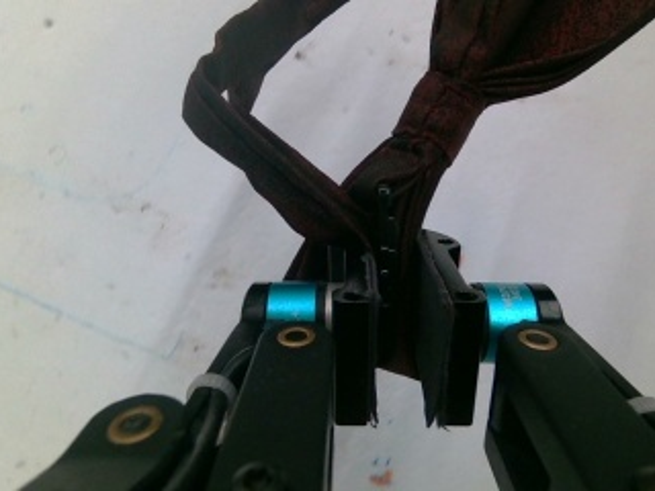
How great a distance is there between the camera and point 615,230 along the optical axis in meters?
0.197

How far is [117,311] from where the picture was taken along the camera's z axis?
211 millimetres

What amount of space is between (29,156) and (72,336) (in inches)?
4.10

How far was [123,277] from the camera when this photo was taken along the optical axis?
216 millimetres

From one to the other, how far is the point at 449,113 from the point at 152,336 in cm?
16.8

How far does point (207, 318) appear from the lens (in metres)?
0.205

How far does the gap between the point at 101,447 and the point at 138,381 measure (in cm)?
16.1

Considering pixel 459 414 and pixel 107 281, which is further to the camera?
pixel 107 281

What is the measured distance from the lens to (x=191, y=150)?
23.4 cm

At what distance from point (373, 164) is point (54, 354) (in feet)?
0.614

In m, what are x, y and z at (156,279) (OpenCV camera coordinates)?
(-0.081, 0.016, 0.214)

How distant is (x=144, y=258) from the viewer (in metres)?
0.218

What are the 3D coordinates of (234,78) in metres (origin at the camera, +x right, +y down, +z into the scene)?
(-0.021, -0.038, 0.101)

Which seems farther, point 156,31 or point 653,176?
point 156,31

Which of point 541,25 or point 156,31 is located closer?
point 541,25

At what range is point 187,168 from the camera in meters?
0.231

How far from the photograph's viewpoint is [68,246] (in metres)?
0.224
